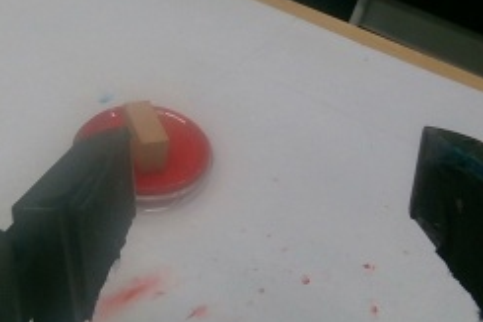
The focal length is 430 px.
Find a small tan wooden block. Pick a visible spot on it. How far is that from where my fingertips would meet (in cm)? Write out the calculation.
Where the fingertips would meet: pixel (273, 167), depth ~ 11.2 cm
Small tan wooden block: pixel (148, 137), depth ~ 22.0 cm
Forward = object depth - fingertip depth = 22.0 - 11.2 = 10.8 cm
Right of the fingertips ~ -5.5 cm
Down from the fingertips ~ -0.9 cm
Straight-line distance = sqrt(forward**2 + right**2 + down**2) = sqrt(10.8**2 + (-5.5)**2 + (-0.9)**2) = 12.2 cm
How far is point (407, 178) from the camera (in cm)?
30.5
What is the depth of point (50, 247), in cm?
6.6
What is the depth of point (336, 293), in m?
0.218
